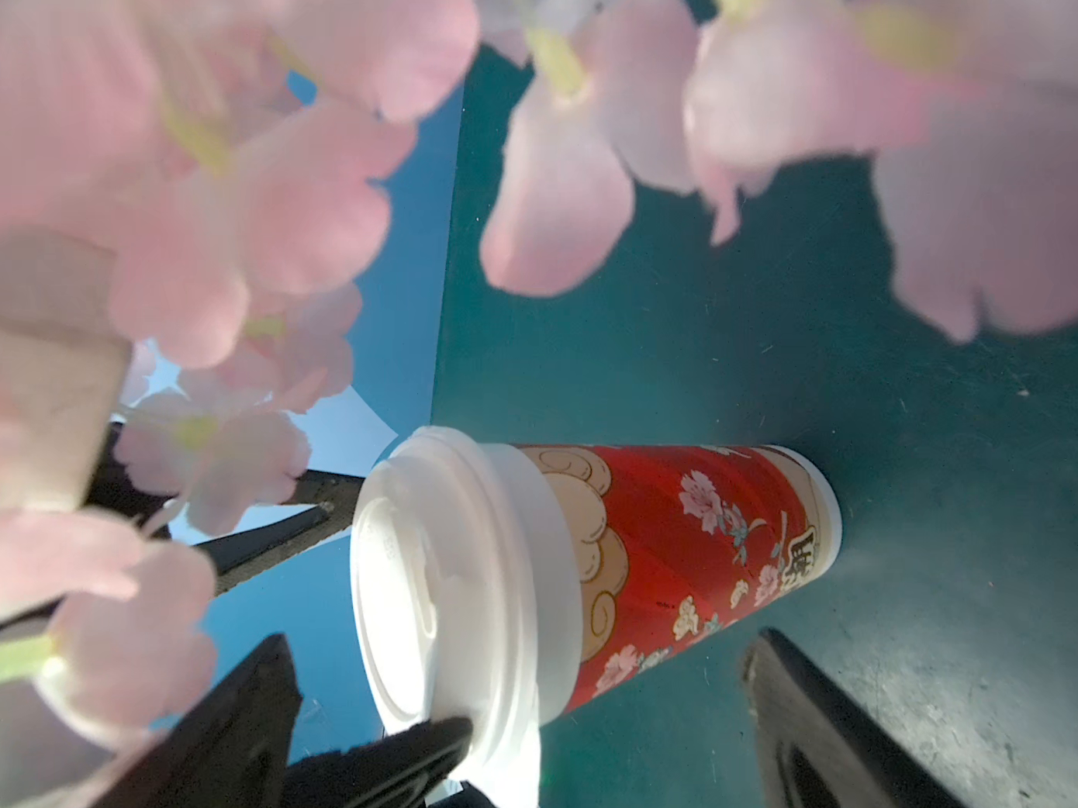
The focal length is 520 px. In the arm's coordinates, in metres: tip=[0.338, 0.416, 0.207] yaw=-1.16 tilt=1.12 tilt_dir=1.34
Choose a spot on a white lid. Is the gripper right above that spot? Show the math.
White lid: at (443, 578)
Where the gripper would land: (950, 568)
Offset right in the image ≈ -0.036 m
Offset up in the image ≈ 0.010 m
Image right, in the arm's axes = (cos(yaw), sin(yaw)) = (cos(-1.16), sin(-1.16)) = (0.399, -0.917)
Image up, in the arm's axes = (-sin(yaw), cos(yaw)) = (0.917, 0.399)
Move = offset right × image right + offset up × image up = -0.036 × (0.399, -0.917) + 0.010 × (0.917, 0.399) = (-0.005, 0.037) m
Goal = tip + move = (0.338, 0.416) + (-0.005, 0.037) = (0.333, 0.453) m
Length of the move = √((-0.005)² + 0.037²) = 0.037 m
Lined up (within 0.02 m)? 0.037 ≥ 0.02, so no
